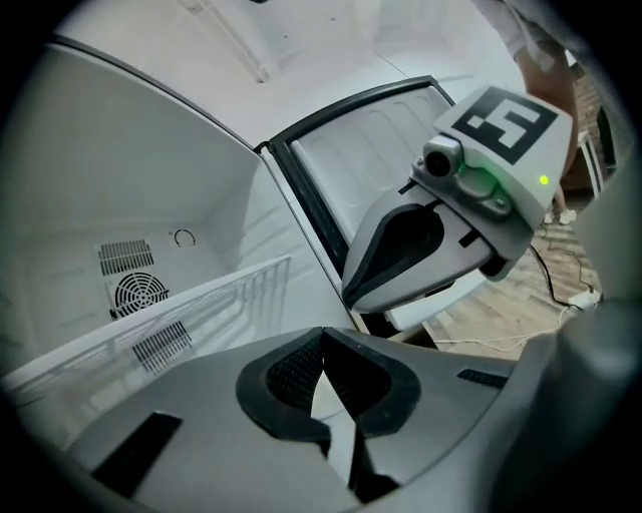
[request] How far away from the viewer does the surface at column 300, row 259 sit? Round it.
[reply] about 26 cm
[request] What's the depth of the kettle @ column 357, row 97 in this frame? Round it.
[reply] I don't see a kettle.
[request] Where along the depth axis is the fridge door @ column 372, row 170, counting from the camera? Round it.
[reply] about 23 cm
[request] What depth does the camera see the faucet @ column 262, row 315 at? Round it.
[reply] I can't see the faucet here.
